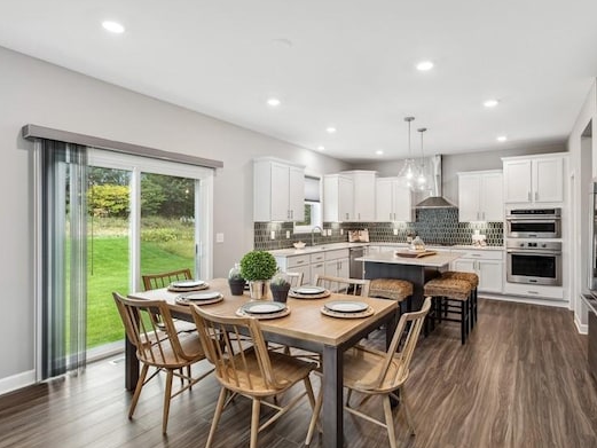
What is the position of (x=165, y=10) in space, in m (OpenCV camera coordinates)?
(-0.86, -1.39, 2.40)

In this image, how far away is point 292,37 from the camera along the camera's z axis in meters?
2.71

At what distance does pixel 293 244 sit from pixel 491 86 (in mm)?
3749

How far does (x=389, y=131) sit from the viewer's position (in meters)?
5.42

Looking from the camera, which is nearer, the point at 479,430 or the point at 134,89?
the point at 479,430

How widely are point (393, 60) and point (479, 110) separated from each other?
6.29 ft

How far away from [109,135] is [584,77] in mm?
4553

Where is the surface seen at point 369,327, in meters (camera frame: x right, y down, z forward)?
(0.43, 0.62, 2.18)

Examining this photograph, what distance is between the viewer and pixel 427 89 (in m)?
3.73

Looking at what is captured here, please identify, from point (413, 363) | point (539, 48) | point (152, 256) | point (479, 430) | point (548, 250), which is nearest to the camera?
point (479, 430)

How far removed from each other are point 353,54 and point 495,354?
3250 millimetres

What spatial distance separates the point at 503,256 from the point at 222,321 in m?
5.66

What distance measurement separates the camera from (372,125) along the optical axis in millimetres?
5110

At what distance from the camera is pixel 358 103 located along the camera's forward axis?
4207 mm

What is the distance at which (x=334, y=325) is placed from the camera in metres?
2.06

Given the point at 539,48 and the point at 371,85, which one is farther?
the point at 371,85

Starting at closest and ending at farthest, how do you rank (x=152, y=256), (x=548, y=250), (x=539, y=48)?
(x=539, y=48) < (x=152, y=256) < (x=548, y=250)

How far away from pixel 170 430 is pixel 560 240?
19.5 feet

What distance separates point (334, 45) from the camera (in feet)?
9.28

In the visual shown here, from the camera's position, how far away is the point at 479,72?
3286 mm

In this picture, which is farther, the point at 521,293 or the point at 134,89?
the point at 521,293

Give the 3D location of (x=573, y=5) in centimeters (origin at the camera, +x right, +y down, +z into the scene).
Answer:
(173, -137, 226)

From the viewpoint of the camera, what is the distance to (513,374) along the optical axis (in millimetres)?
3229
